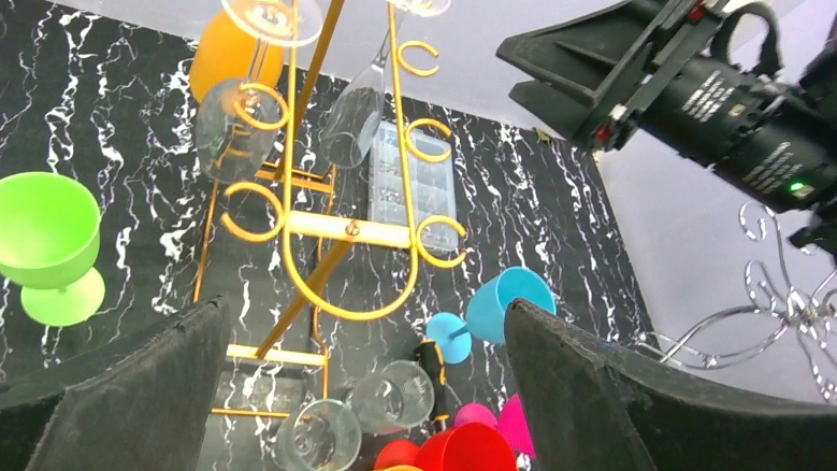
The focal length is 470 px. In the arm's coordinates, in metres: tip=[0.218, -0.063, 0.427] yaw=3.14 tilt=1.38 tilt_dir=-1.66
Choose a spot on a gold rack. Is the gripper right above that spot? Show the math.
Gold rack: pixel (348, 230)
Spot straight below the gripper: (201, 434)
Offset right in the picture ≈ 0.027 m
Offset up in the picture ≈ 0.080 m
Picture right, in the arm's axes = (cos(yaw), sin(yaw)) = (cos(3.14), sin(3.14)) = (-1.000, 0.002)
Picture up, in the arm's axes = (-sin(yaw), cos(yaw)) = (-0.002, -1.000)
Move = offset right × picture right + offset up × picture up = 0.027 × (-1.000, 0.002) + 0.080 × (-0.002, -1.000) = (-0.027, -0.080) m
Target = tip + move = (0.218, -0.063) + (-0.027, -0.080) = (0.191, -0.143) m
Distance to move = √((-0.027)² + (-0.080)²) = 0.084 m
Lined up (within 0.02 m)? 0.084 ≥ 0.02, so no
